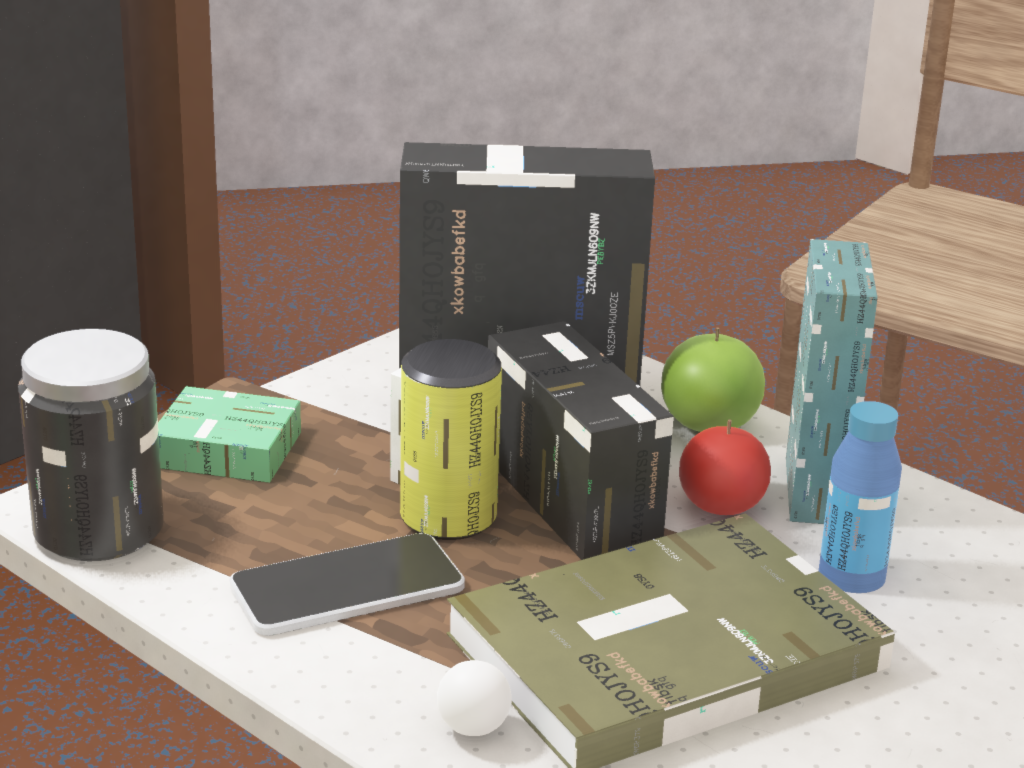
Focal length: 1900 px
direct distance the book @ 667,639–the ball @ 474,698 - 0.14 m
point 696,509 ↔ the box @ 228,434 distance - 0.33 m
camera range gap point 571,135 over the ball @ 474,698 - 2.75 m
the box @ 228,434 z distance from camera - 1.34 m
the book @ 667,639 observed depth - 1.14 m
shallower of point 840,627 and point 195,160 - point 840,627
